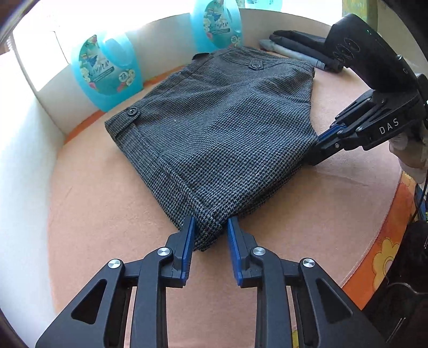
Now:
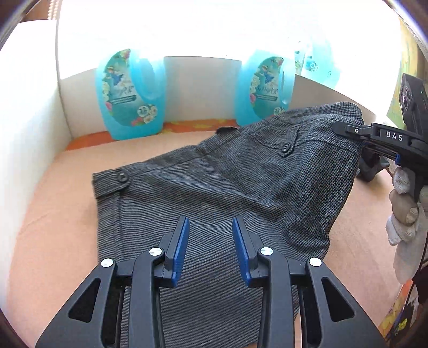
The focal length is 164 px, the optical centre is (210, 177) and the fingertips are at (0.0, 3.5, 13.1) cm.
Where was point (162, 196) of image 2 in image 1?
[170, 109]
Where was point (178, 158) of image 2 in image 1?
[170, 84]
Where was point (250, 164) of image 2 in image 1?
[229, 72]
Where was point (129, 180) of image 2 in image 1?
[139, 111]
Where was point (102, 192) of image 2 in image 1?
[120, 129]
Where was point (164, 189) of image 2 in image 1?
[169, 105]
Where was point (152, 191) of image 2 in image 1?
[161, 110]
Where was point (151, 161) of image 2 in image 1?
[149, 94]
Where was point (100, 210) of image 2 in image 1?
[123, 141]
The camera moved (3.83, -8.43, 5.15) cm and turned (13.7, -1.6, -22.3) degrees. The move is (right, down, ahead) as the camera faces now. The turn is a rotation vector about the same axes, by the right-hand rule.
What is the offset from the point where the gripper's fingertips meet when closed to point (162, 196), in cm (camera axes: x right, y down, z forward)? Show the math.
In image 1: (170, 109)
Lens distortion: too large to triangulate
Depth ≈ 19.5 cm
Right of the camera ≈ -5.9 cm
Down from the camera ≈ 2.3 cm
From the fingertips = (right, down, depth) − fingertips = (-5.9, 2.3, 19.5) − (0.0, 3.5, 13.1) = (-5.9, -1.2, 6.4) cm
Is that point where the fingertips would close? no
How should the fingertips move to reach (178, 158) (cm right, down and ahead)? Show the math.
In image 1: (170, 84)
Lens distortion: too large to triangulate
Depth ≈ 24.4 cm
Right of the camera = (x − centre x) × depth / focal length = (178 − 210) × 24.4 / 164 = -4.8 cm
Down from the camera = (y − centre y) × depth / focal length = (158 − 177) × 24.4 / 164 = -2.8 cm
From the fingertips = (right, down, depth) − fingertips = (-4.8, -2.8, 24.4) − (0.0, 3.5, 13.1) = (-4.8, -6.3, 11.3) cm
Is that point where the fingertips would close? no
